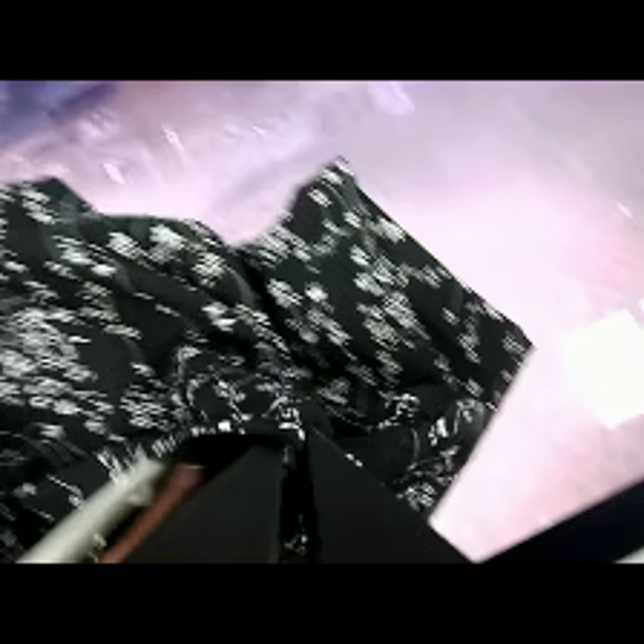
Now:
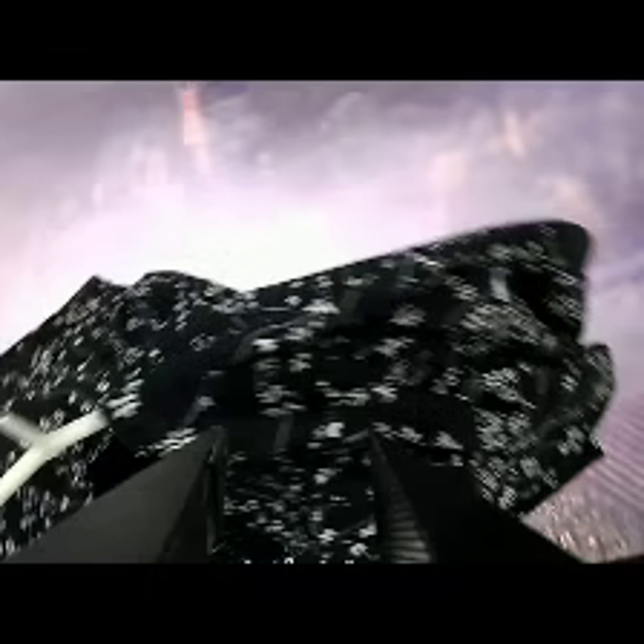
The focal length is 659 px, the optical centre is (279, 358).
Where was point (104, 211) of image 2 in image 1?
out of view
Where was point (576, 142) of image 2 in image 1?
out of view
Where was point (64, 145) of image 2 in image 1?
out of view
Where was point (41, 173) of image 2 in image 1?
out of view
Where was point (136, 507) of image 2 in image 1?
on the gripper
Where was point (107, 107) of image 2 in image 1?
out of view
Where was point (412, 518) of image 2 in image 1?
on the gripper
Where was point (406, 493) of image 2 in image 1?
on the gripper
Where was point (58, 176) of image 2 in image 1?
out of view
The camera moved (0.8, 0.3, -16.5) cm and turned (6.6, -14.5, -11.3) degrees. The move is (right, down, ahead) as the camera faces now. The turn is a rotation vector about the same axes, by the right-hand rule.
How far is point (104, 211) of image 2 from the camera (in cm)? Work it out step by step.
Match in image 1: out of view, so can't triangulate
Estimated depth ≈ 63.8 cm
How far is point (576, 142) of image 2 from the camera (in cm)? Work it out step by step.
Match in image 1: out of view, so can't triangulate
Estimated depth ≈ 55.6 cm
